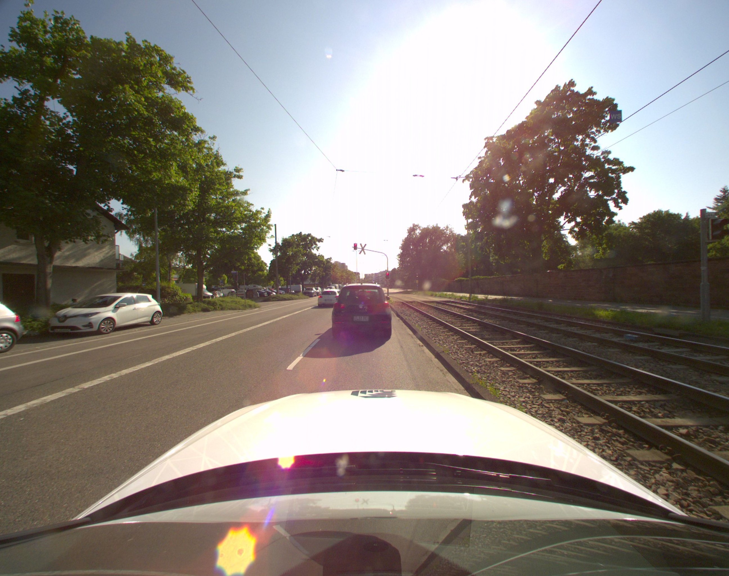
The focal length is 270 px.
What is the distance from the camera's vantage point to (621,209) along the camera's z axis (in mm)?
18849

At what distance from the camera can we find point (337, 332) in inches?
323

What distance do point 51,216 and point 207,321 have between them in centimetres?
700

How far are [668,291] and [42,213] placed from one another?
87.4ft

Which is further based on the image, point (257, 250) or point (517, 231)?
point (257, 250)

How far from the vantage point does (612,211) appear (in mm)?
18929

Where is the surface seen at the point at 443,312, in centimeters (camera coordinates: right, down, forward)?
(428, 152, 1584)

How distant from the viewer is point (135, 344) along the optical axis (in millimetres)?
7915

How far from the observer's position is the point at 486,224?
23.1m

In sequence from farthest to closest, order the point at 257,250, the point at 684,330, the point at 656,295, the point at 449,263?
the point at 449,263 > the point at 257,250 > the point at 656,295 > the point at 684,330

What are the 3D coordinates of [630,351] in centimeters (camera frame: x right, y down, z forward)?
(587, 144, 613)

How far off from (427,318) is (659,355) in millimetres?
8321

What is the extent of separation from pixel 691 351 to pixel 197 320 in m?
18.9

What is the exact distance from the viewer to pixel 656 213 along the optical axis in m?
59.1

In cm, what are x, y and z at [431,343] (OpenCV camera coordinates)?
(155, 143, 688)

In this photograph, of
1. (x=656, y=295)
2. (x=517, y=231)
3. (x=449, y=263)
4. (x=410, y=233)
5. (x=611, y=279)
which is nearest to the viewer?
(x=656, y=295)

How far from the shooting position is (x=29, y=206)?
9.79m

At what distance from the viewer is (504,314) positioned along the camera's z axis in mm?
14382

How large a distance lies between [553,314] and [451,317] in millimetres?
4382

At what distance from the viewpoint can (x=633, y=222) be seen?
61.3m

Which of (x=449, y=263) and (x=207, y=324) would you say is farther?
(x=449, y=263)

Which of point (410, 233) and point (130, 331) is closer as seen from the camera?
point (130, 331)

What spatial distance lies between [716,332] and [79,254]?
3089 cm
